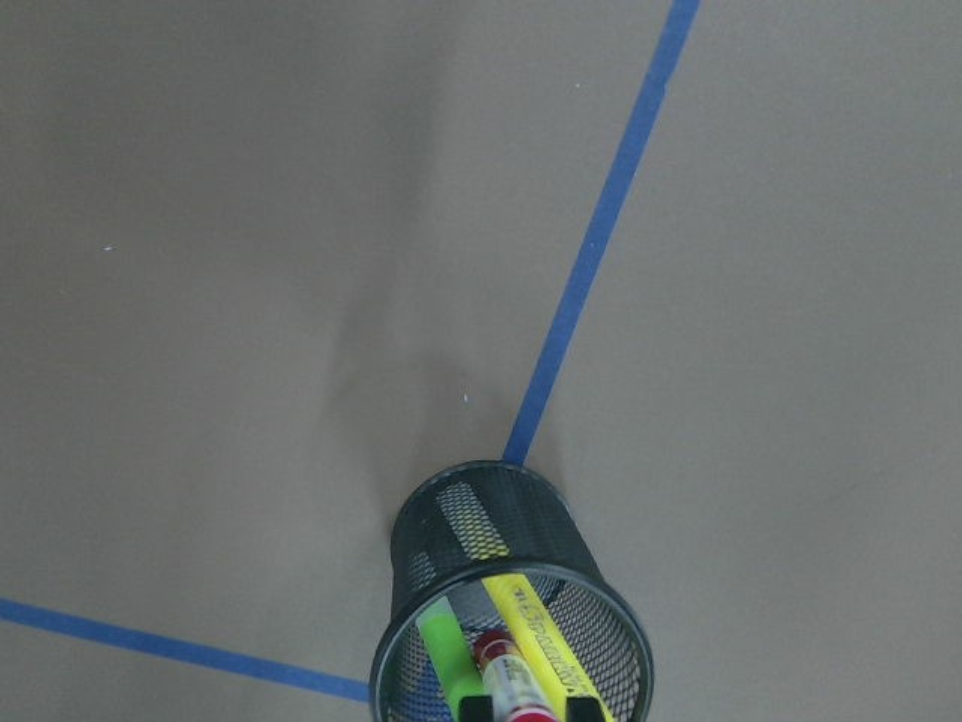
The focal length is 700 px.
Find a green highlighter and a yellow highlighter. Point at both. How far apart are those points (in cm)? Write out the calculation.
Green highlighter: at (439, 627), depth ≈ 23.1 cm
Yellow highlighter: at (562, 677), depth ≈ 19.7 cm
Gap across the image ≈ 3.7 cm
Depth gap = 23.1 - 19.7 = 3.4 cm
Distance = sqrt(gap across the image^2 + depth gap^2) = sqrt(3.7^2 + 3.4^2) = 5.0 cm
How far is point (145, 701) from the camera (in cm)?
31.8
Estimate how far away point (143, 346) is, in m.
0.283
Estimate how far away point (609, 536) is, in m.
0.320
